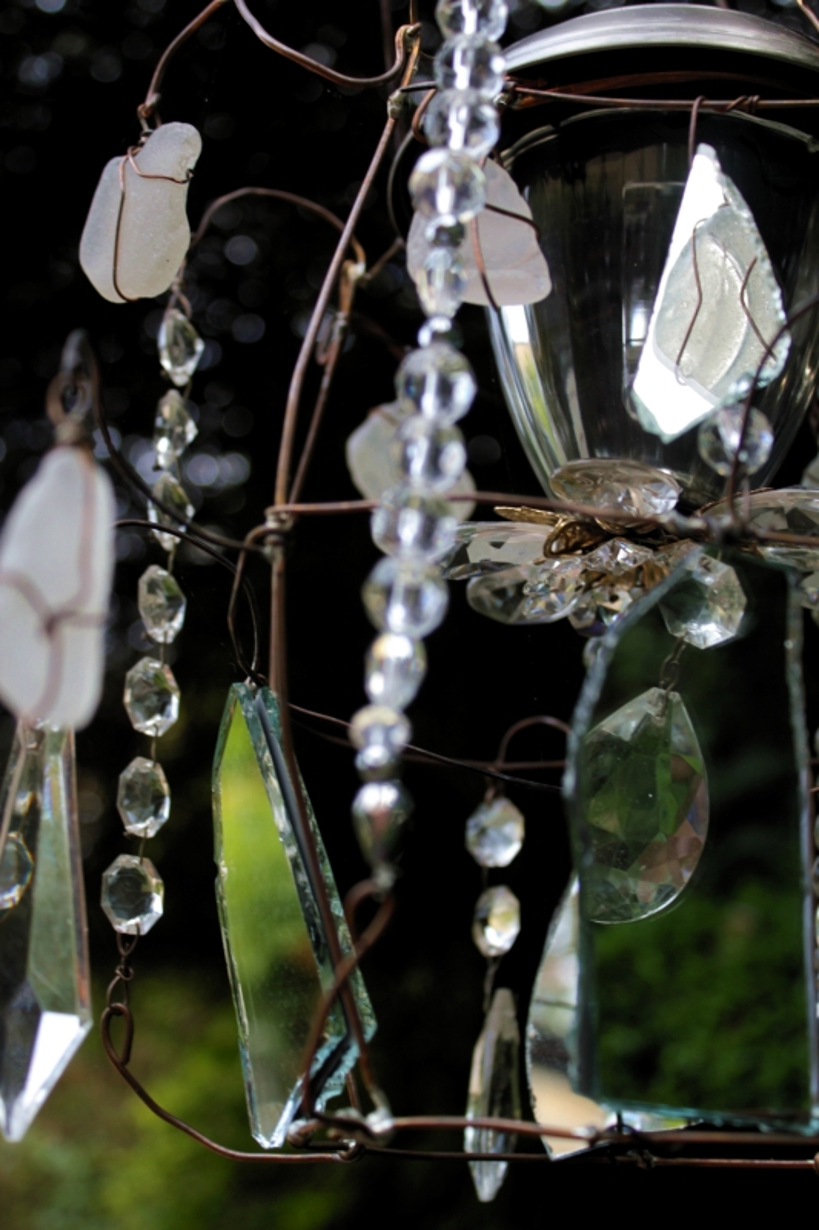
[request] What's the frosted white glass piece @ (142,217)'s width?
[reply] 0.8 inches
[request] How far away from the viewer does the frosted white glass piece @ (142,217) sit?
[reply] 14.0 inches
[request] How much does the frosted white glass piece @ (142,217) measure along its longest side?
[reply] 1.4 inches
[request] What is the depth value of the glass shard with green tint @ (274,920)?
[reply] 12.2 inches
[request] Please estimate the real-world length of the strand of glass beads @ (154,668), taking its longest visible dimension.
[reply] 4.6 inches
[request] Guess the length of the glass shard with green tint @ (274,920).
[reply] 3.0 inches
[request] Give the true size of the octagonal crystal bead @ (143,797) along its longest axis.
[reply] 0.6 inches
